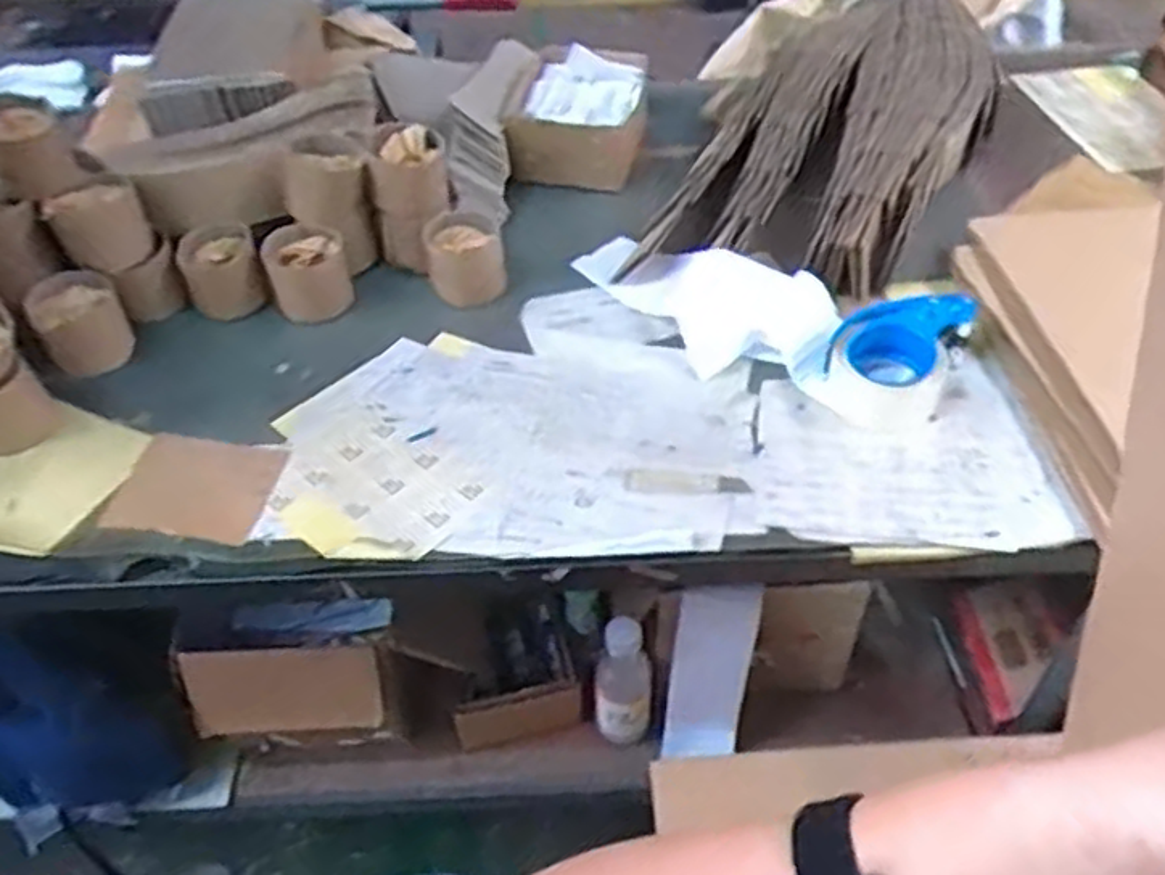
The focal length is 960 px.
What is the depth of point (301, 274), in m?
1.031
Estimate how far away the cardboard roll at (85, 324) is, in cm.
102.2
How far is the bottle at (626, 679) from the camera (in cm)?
108.1
